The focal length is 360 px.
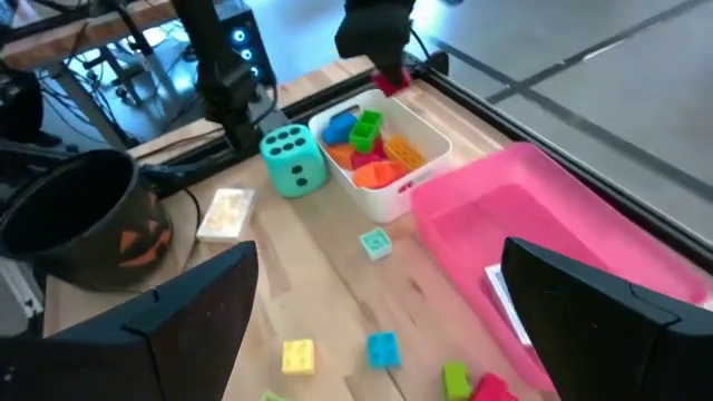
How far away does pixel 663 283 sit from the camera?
367 millimetres

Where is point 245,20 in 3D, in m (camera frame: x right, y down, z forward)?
(-0.650, -1.050, 2.147)

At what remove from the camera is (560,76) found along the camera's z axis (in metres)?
2.10

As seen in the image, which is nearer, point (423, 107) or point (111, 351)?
point (111, 351)

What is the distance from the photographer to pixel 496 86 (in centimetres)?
214.2

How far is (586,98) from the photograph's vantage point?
1.93m

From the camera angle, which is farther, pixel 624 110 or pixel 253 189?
pixel 624 110

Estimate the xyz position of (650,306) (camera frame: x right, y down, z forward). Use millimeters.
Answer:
(53, 20, 65)

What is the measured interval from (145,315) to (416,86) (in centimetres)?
71.6

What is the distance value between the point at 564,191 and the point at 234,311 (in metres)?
0.47

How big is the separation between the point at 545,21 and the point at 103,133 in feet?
9.15

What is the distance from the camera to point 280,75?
8.428 feet

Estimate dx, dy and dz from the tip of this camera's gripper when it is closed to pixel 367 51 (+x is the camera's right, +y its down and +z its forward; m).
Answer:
(0.000, -0.143, 0.202)

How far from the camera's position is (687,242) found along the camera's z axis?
0.41m

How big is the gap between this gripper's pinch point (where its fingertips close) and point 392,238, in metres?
0.39

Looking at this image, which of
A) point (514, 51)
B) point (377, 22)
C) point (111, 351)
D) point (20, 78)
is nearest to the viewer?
point (111, 351)

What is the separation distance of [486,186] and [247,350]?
0.38 metres

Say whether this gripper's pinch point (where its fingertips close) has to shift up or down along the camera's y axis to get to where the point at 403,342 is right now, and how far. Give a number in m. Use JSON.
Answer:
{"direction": "down", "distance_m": 0.143}

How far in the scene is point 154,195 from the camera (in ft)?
1.61

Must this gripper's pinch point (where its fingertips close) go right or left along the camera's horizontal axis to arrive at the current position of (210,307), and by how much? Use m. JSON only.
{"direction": "left", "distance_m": 0.041}

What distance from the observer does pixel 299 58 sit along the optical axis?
2.69 meters

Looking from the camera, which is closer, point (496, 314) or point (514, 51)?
point (496, 314)

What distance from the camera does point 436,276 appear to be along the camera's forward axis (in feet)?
1.47

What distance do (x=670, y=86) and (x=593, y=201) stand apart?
210.7 cm

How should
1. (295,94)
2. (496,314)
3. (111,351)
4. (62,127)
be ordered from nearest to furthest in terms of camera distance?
(111,351), (496,314), (295,94), (62,127)

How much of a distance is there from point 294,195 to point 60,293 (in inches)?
14.20

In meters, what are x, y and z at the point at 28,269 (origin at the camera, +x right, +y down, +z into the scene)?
(-0.472, 0.104, 0.519)
